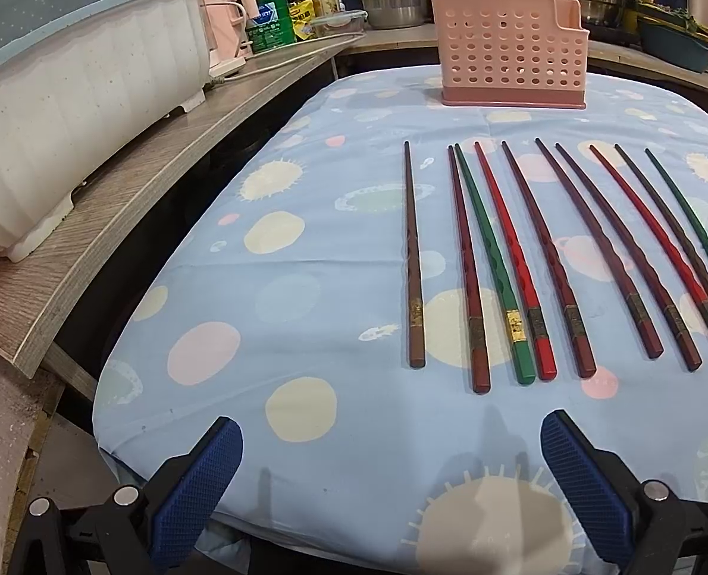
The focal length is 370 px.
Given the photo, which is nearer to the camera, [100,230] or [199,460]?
[199,460]

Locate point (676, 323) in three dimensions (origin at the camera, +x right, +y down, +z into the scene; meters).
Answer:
(0.169, 0.017, 0.137)

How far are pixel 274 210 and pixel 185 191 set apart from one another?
500 mm

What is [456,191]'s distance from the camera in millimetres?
254

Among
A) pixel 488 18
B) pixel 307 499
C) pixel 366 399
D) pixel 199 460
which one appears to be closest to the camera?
pixel 199 460

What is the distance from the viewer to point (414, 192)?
0.27 metres

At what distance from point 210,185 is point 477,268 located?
560 millimetres

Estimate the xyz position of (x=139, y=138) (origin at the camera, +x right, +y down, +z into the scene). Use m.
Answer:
(-0.282, -0.195, 0.388)

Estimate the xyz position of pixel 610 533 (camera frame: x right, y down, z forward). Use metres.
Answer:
(0.056, 0.054, 0.052)

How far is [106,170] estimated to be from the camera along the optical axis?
0.33m

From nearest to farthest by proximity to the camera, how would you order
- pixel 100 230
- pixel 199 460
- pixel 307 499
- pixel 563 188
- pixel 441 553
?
pixel 199 460 < pixel 441 553 < pixel 307 499 < pixel 100 230 < pixel 563 188

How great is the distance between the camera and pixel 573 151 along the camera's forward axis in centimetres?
27.5

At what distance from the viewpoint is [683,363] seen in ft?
0.41

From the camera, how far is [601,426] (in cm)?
12.2

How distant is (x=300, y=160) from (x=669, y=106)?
55.5 cm

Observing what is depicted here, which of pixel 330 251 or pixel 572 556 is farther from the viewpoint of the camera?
pixel 330 251

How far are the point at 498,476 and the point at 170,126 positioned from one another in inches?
18.25

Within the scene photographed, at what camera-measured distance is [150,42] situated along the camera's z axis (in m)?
0.29

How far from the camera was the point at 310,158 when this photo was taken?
0.35m

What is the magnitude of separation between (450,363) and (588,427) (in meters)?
0.07

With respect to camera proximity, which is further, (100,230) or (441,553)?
(100,230)

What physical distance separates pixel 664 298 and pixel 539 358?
9.2 centimetres

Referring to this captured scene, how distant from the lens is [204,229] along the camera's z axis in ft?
0.98
